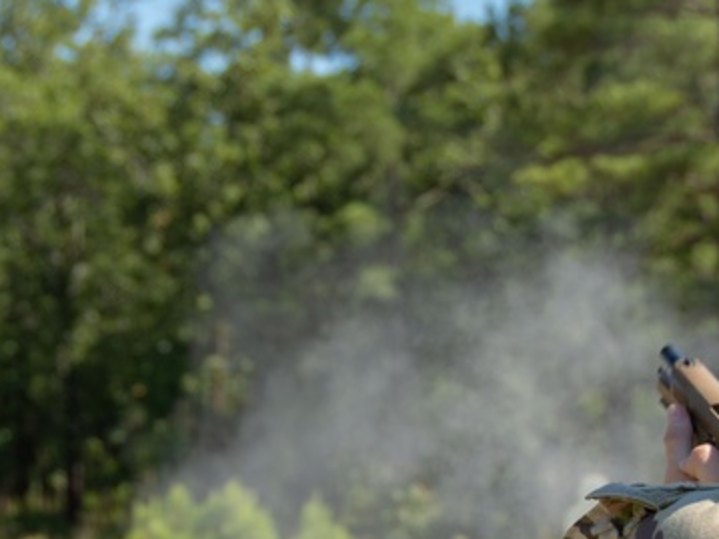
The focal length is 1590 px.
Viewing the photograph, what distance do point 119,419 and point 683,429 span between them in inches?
1244

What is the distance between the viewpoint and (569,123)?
78.3 feet

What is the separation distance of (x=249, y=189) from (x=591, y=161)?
8.68 metres

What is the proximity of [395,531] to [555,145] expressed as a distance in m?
7.36

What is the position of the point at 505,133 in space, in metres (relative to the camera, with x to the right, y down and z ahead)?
(2.43, -2.25, 26.75)

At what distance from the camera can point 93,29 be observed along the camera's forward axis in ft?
122

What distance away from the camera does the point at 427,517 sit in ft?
86.7

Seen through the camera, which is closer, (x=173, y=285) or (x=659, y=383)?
(x=659, y=383)

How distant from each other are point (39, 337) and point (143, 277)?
3020 mm

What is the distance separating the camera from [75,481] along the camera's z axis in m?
33.3

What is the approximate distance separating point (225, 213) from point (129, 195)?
7.88 ft

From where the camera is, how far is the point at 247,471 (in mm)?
28621

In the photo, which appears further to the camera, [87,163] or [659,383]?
[87,163]

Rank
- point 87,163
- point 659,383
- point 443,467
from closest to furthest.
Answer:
point 659,383, point 443,467, point 87,163

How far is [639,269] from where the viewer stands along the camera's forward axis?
2488cm

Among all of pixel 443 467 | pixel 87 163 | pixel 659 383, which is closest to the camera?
pixel 659 383

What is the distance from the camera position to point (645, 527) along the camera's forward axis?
1.72 metres

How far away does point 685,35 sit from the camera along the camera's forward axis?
2409 cm

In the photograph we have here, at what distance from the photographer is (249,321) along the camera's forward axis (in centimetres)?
2930

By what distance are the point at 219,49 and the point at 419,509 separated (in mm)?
10281

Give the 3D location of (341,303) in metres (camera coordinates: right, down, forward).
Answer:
(-0.32, 0.62, 28.35)

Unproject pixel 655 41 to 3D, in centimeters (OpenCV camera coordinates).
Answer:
(451, -346, 2458)
